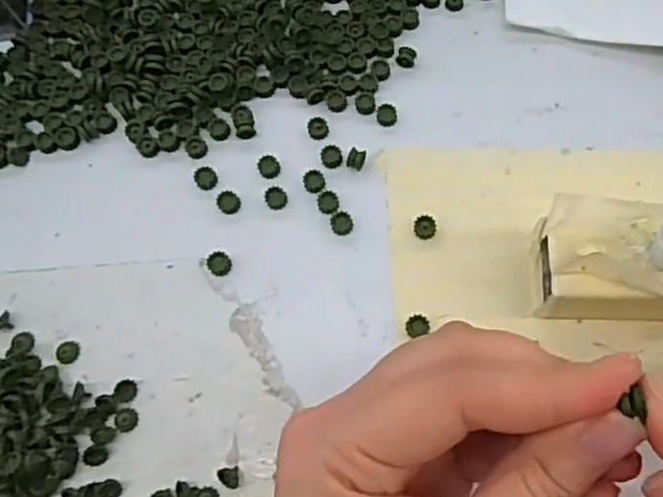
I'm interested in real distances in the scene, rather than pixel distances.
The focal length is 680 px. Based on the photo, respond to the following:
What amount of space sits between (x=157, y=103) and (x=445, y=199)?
0.129 metres

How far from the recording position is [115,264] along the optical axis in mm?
281

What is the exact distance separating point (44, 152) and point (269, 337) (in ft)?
0.412

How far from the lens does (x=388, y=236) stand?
0.884ft

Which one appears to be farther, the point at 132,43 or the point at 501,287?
the point at 132,43

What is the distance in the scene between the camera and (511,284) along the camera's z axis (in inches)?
10.10

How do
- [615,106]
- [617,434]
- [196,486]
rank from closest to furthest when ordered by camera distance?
[617,434]
[196,486]
[615,106]

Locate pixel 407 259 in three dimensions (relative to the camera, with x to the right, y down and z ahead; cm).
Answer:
(3.0, 0.4, 26.5)

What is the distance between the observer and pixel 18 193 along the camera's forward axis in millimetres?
295

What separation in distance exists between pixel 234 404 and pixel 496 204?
125 millimetres

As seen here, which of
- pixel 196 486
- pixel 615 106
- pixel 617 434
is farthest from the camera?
pixel 615 106

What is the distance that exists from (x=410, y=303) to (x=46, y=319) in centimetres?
13.9

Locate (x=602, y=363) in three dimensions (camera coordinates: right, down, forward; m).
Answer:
(0.065, 0.028, 0.159)

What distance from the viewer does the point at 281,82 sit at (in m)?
0.293

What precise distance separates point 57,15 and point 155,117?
7.5 centimetres

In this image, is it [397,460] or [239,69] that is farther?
[239,69]

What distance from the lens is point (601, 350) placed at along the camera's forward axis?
24.6 centimetres

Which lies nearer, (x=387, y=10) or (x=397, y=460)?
(x=397, y=460)

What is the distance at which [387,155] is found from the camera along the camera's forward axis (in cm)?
28.0

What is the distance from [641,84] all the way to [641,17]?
0.031m

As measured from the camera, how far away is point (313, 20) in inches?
11.65

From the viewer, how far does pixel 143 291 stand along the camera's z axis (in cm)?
27.6

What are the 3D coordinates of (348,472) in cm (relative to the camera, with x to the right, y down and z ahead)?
(0.5, 5.2, 16.3)
